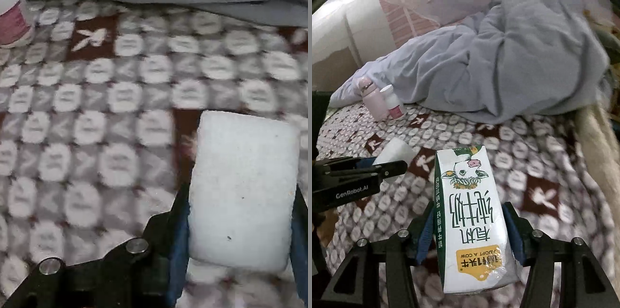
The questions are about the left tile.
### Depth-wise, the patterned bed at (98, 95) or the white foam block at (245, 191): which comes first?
The white foam block is the nearer one.

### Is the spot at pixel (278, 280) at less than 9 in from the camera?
yes

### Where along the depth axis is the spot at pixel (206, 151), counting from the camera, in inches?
It's 4 in away.

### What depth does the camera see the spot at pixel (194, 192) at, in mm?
102 mm or so.

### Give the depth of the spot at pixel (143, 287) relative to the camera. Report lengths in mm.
It's about 75 mm away.

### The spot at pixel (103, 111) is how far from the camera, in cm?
Roughly 22 cm from the viewpoint.

